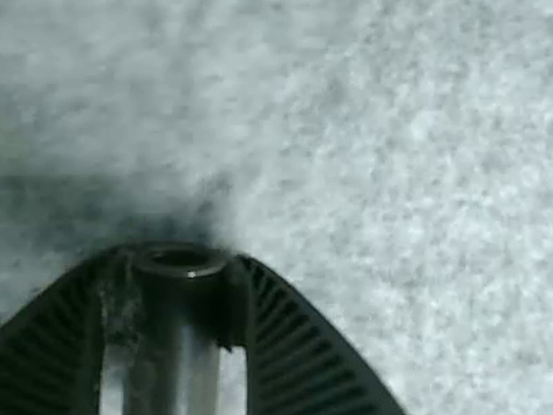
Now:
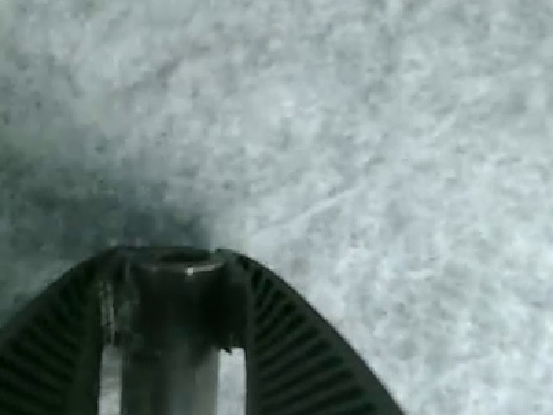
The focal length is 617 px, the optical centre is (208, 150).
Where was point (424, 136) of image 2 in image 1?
[252, 142]
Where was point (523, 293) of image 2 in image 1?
[390, 275]
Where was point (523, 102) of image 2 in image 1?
[351, 80]
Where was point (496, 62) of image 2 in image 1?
[313, 44]
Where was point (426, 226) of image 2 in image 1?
[274, 231]
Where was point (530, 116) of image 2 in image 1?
[361, 93]
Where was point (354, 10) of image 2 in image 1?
[146, 26]
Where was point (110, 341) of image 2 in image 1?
on the gripper
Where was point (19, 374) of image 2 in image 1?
on the gripper
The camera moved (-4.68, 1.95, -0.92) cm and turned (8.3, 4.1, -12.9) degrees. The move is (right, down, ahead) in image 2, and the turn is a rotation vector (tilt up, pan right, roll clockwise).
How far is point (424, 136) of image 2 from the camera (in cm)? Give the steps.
Same point in image 1: (252, 142)
Lens distortion: small
Corrected for the turn = (252, 142) rotated by (-8.3, -4.1, 12.9) degrees = (199, 236)
Shift in x = 199 − 424 = -225 px
Pixels from centre = 199 − 208 = -9 px
Depth = (focal length × move right − pixels from centre × move ahead) ÷ shift = (617 × (-4.68) − (-9) × (-0.92)) ÷ (-225) = (-2887.56 − 8.28) ÷ (-225) = -2895.84 ÷ (-225) = 12.9 cm
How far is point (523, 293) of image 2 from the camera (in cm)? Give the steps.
Same point in image 1: (390, 275)
Lens distortion: small
Corrected for the turn = (390, 275) rotated by (-8.3, -4.1, 12.9) degrees = (307, 402)
Shift in x = 307 − 523 = -216 px
Pixels from centre = 307 − 208 = 99 px
Depth = (focal length × move right − pixels from centre × move ahead) ÷ shift = (617 × (-4.68) − 99 × (-0.92)) ÷ (-216) = (-2887.56 − (-91.08)) ÷ (-216) = -2796.48 ÷ (-216) = 12.9 cm
